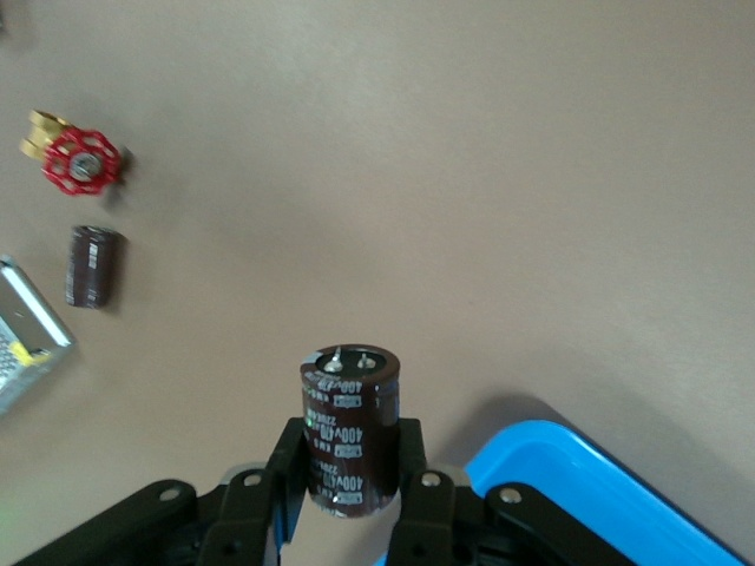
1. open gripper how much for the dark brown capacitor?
I'd estimate 2.8 cm.
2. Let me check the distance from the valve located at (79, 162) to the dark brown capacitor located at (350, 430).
It's about 31.7 cm.
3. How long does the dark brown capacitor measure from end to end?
Somewhere around 5.1 cm.
